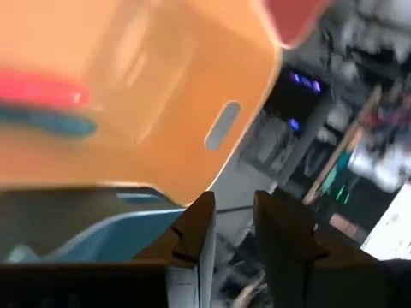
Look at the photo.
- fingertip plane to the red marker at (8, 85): 5.2 centimeters
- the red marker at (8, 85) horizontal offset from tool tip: 11.6 centimeters left
